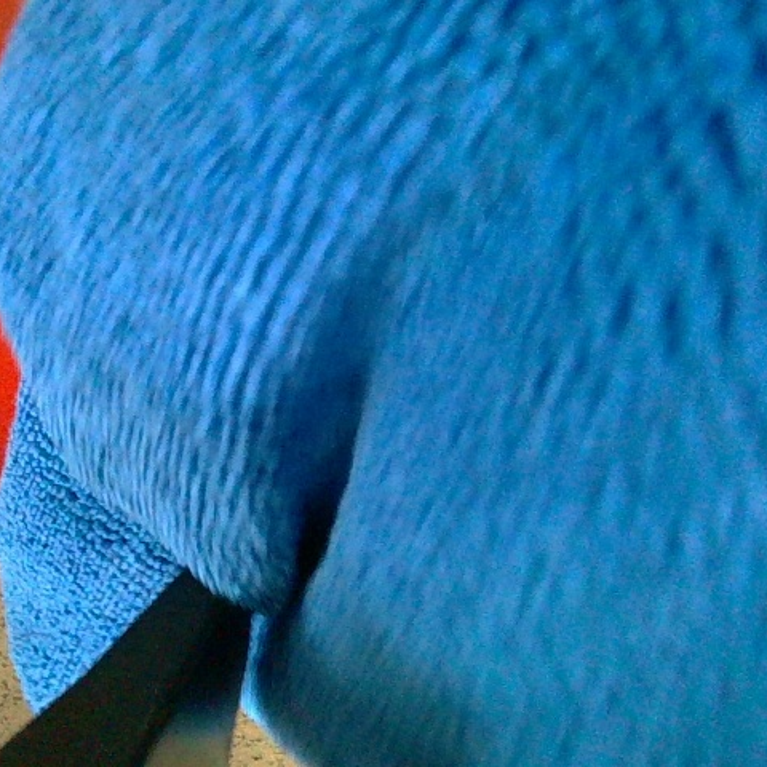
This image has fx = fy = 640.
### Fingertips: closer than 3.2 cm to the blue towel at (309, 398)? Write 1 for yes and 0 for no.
0

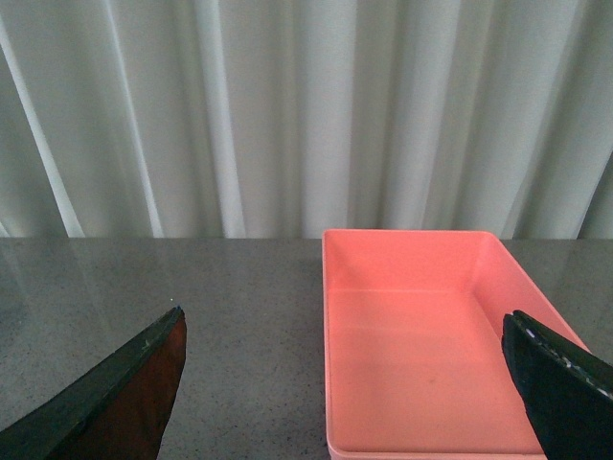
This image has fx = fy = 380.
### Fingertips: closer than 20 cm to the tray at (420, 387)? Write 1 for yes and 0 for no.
0

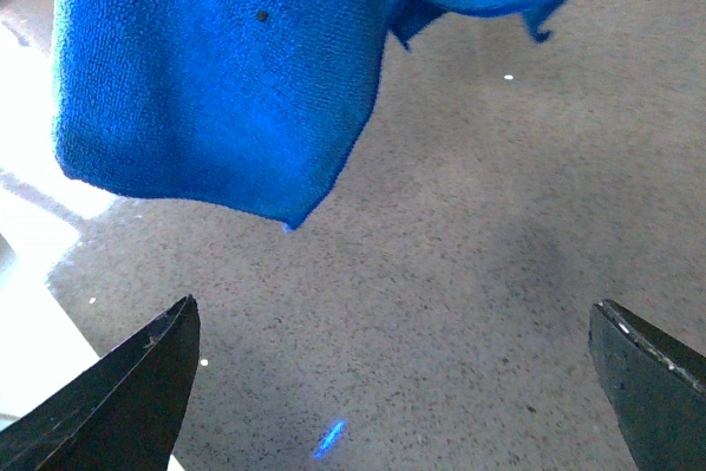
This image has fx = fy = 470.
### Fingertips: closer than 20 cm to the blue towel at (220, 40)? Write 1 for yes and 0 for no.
1

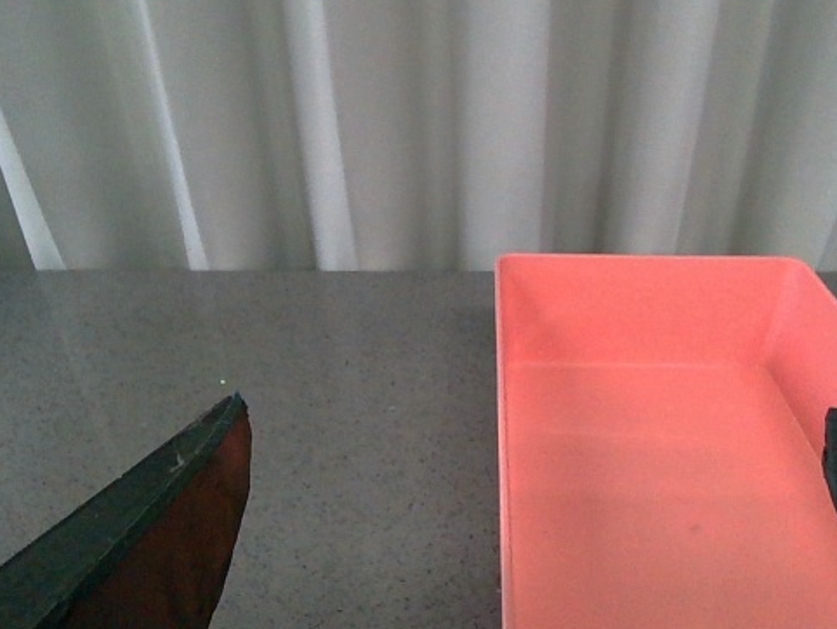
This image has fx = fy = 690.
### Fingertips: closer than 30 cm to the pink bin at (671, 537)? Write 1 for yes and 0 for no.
0

